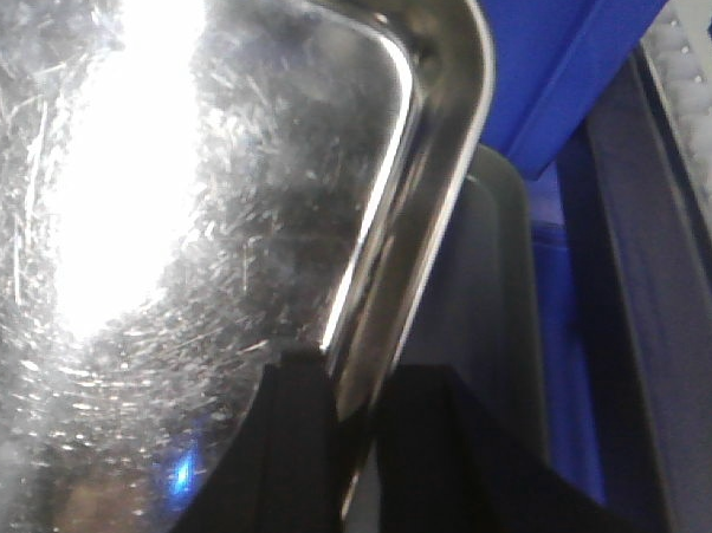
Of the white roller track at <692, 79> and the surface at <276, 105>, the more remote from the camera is the white roller track at <692, 79>.
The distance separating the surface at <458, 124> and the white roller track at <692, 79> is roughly 23.8 centimeters.
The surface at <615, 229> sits 27.0 centimeters from the camera.
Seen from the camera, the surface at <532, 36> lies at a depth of 26.7 centimeters.
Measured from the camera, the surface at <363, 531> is 17.2 centimeters away.
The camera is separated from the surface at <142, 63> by 13.7 centimeters.
